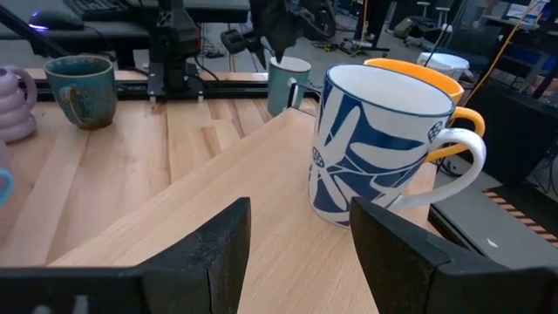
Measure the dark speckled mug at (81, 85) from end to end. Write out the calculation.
Real size ≈ 13.5 cm
Opposite edges: (77, 56), (87, 129)
Apparent size = √((87 - 77)² + (129 - 56)²) = 74 px
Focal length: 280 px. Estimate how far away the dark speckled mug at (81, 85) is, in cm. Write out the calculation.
Distance = focal length · real size / apparent size = 280 · 13.5 / 74 = 51.1 cm
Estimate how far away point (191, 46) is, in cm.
60.8
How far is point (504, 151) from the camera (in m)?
2.081
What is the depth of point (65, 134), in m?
0.504
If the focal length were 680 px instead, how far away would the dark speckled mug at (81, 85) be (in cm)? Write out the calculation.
Distance = focal length · real size / apparent size = 680 · 13.5 / 74 = 124.1 cm
